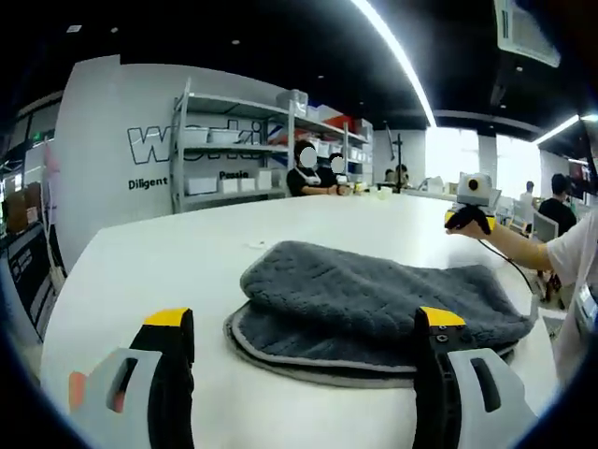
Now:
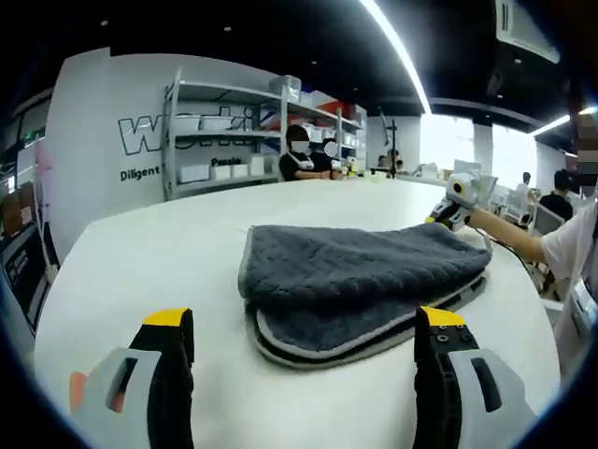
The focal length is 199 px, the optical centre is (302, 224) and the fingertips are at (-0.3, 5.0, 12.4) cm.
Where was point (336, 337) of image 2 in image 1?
[343, 356]
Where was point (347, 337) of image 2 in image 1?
[354, 358]
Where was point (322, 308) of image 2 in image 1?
[325, 325]
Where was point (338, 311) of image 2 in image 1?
[343, 331]
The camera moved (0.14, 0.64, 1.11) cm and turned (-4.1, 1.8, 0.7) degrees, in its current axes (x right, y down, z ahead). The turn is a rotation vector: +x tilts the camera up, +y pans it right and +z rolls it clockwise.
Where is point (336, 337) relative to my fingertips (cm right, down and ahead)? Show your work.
Match in image 1: (343, 356)
Lens distortion: too large to triangulate
Depth ≈ 13.1 cm
Right of the camera ≈ 2.6 cm
Down from the camera ≈ 8.5 cm
From the fingertips = (right, down, depth) - fingertips = (2.6, 8.5, 13.1) - (-0.3, 5.0, 12.4) = (2.9, 3.5, 0.7) cm
Would the fingertips close on that exact spot? no
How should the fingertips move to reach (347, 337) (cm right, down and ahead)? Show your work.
Match in image 1: (354, 358)
Lens distortion: too large to triangulate
Depth ≈ 13.0 cm
Right of the camera ≈ 3.3 cm
Down from the camera ≈ 8.5 cm
From the fingertips = (right, down, depth) - fingertips = (3.3, 8.5, 13.0) - (-0.3, 5.0, 12.4) = (3.6, 3.5, 0.6) cm
Would the fingertips close on that exact spot? no
